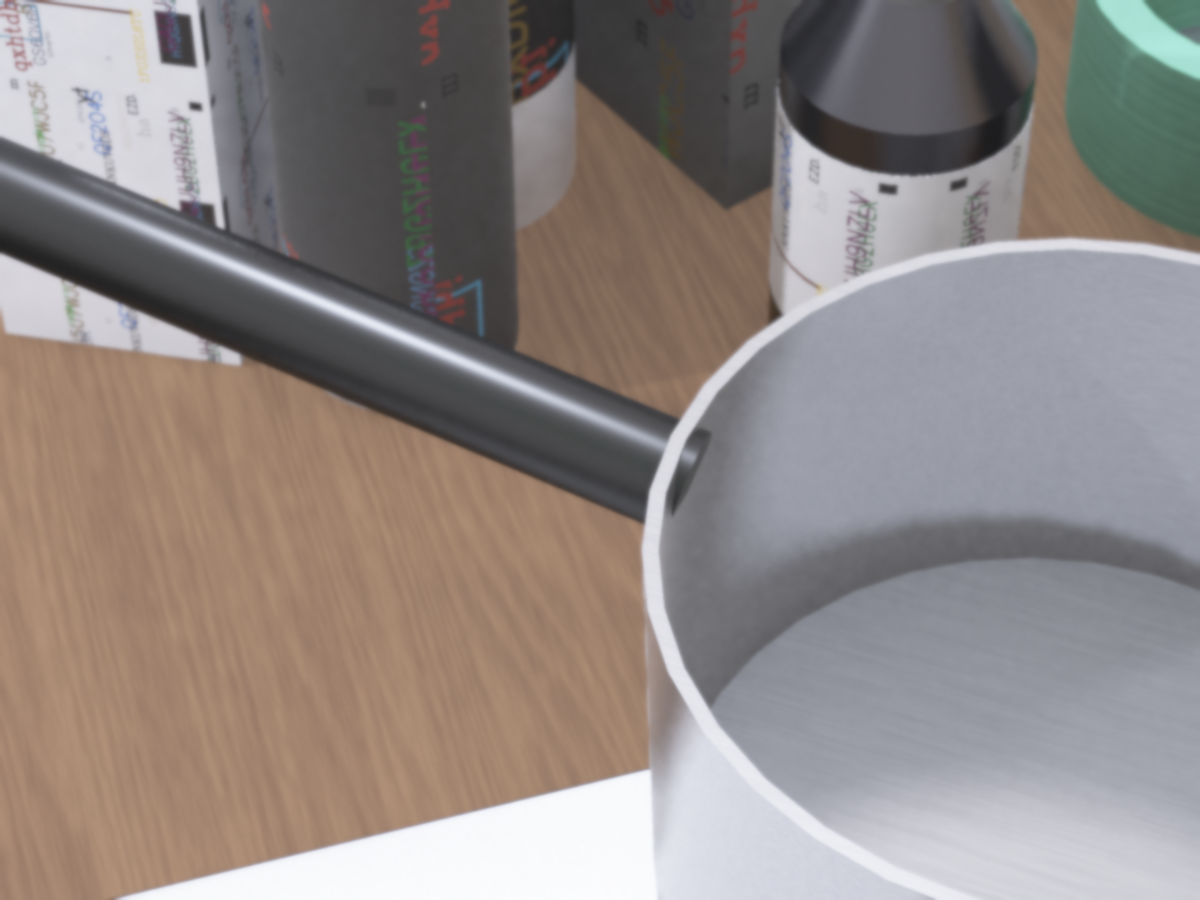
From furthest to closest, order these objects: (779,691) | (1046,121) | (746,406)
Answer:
(1046,121)
(779,691)
(746,406)

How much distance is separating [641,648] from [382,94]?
13.2 cm

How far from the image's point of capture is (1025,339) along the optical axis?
2.240 feet

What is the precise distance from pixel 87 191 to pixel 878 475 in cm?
17.7

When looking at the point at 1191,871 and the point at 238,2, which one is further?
the point at 238,2

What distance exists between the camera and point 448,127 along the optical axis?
0.703m

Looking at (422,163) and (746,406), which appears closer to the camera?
(746,406)

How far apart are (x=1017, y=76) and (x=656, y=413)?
133mm

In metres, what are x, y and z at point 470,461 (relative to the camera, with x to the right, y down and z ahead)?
(-0.030, 0.003, 0.757)

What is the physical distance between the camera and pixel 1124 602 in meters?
0.721

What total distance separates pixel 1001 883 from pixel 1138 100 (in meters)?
0.214

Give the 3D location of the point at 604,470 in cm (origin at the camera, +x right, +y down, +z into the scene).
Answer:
(0.1, 0.4, 63.1)

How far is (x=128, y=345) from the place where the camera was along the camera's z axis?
78.0 centimetres

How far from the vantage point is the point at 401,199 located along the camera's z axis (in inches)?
28.09

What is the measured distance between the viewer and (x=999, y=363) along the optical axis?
68.7cm

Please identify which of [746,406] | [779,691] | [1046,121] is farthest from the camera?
[1046,121]

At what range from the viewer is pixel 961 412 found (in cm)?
69.6

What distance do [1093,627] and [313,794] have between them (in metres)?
0.171

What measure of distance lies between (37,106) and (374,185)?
80mm

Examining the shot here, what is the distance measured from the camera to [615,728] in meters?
0.704

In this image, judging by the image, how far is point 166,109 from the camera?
72.2 centimetres

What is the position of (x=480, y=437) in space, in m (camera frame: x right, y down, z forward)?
(-0.023, -0.002, 0.636)
